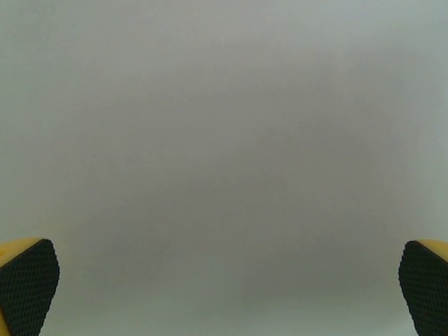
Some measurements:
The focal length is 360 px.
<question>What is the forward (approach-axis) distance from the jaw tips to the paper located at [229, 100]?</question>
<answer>34 millimeters</answer>
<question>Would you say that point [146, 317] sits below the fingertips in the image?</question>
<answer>yes</answer>
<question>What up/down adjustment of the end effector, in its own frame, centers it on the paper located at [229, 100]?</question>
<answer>29 millimeters up</answer>
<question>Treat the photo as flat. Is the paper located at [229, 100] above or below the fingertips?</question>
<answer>above</answer>
